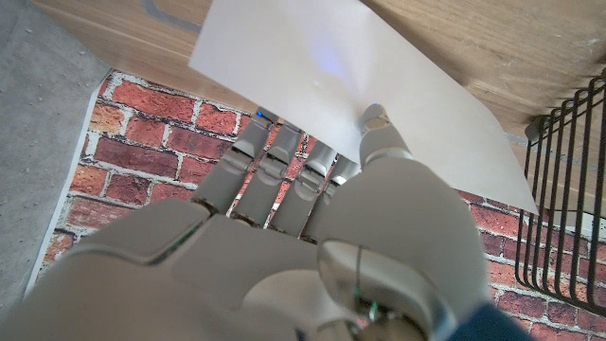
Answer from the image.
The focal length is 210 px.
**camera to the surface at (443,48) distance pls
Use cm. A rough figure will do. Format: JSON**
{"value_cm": 22}

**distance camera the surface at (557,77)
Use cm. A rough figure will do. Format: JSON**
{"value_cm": 22}

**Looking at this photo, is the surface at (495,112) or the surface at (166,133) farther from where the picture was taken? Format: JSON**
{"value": "surface at (166,133)"}

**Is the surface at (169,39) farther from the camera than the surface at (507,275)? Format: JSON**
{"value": false}

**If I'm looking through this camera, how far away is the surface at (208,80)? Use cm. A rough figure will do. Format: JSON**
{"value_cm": 43}

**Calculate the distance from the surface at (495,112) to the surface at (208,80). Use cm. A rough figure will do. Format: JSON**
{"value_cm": 49}

